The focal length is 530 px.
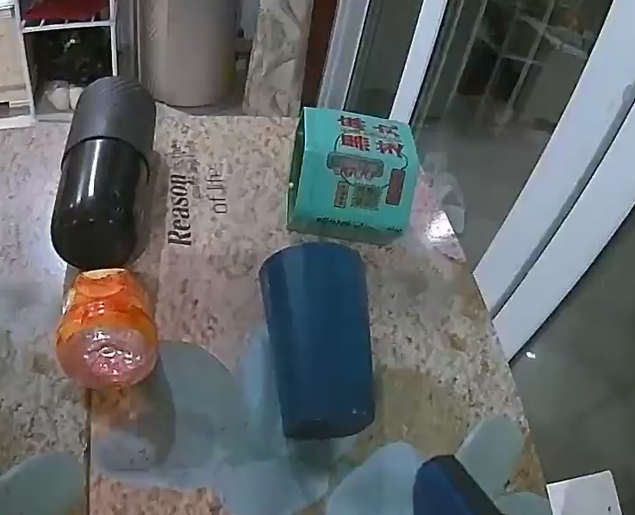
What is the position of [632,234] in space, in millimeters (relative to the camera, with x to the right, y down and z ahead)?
(483, -45, 698)

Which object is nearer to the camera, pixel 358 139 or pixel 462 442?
pixel 462 442

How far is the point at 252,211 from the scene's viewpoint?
0.466 meters

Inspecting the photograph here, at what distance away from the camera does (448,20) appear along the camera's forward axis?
1.080m

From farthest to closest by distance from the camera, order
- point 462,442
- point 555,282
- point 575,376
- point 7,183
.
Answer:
point 575,376 > point 555,282 > point 7,183 > point 462,442

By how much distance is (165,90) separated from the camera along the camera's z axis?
5.658ft

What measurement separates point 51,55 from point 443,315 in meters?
1.734

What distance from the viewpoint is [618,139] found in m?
0.664

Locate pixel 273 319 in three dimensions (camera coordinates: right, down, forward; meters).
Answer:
(-0.029, 0.041, 0.348)

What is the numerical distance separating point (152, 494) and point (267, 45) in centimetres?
153.6

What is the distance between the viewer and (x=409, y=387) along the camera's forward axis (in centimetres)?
38.3

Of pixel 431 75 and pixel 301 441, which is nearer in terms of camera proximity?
pixel 301 441

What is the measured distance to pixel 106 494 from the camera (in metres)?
0.281

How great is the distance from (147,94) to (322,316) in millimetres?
269

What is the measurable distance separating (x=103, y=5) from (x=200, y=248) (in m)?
1.474

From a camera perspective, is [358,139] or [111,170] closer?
[111,170]

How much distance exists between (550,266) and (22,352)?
785mm

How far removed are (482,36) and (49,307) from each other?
2018mm

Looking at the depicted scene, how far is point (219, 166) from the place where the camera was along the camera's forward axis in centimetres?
49.6

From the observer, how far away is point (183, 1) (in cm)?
149.9

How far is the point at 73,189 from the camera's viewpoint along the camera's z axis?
355mm

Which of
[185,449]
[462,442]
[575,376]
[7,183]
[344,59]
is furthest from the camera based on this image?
[344,59]

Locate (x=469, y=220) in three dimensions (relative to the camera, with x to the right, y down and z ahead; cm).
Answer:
(50.3, -12.8, 169.6)
